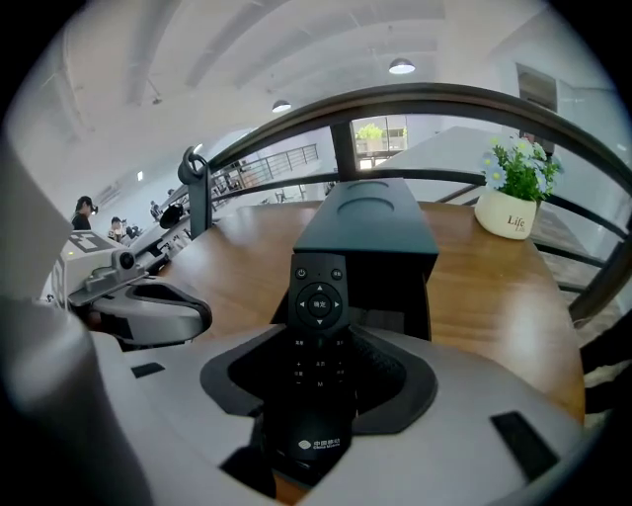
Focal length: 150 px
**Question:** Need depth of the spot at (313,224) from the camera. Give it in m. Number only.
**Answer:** 0.195

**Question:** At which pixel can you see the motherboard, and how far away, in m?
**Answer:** not visible

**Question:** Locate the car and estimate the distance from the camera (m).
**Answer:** not in this picture

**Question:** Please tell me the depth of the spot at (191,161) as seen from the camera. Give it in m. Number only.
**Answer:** 0.531

